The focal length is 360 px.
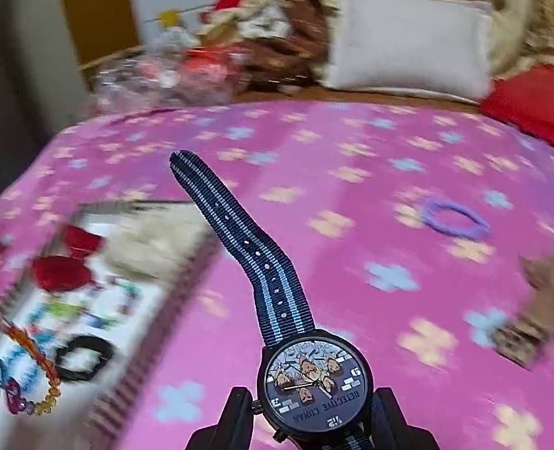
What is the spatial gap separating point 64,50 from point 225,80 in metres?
0.956

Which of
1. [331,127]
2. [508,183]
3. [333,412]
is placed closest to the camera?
[333,412]

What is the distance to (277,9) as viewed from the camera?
34.87 inches

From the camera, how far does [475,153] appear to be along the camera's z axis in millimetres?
487

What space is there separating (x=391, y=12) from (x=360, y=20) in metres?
0.088

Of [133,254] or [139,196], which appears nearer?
[133,254]

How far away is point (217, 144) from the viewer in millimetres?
599

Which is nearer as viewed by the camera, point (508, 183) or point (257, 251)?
point (257, 251)

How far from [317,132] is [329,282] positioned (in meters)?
0.335

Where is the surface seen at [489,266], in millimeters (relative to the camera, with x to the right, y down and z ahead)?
(205, 32, 308)

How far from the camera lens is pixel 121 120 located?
0.823m

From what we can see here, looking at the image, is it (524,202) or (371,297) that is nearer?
(371,297)

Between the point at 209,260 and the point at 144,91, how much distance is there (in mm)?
752

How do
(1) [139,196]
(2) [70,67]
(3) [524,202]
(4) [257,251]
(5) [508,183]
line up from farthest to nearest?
(2) [70,67] → (1) [139,196] → (5) [508,183] → (3) [524,202] → (4) [257,251]

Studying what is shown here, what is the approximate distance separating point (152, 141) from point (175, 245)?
1.346 feet

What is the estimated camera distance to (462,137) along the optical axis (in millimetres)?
533

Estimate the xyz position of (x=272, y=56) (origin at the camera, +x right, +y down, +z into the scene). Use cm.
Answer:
(-1.8, -44.0, 87.1)

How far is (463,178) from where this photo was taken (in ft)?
1.422

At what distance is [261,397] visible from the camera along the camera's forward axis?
0.350 ft

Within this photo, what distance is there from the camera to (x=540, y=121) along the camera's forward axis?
54.2 cm

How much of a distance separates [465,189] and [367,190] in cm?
12.6

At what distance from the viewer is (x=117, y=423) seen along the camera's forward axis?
222mm

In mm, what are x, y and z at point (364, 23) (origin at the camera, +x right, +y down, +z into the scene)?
(215, -554, 851)
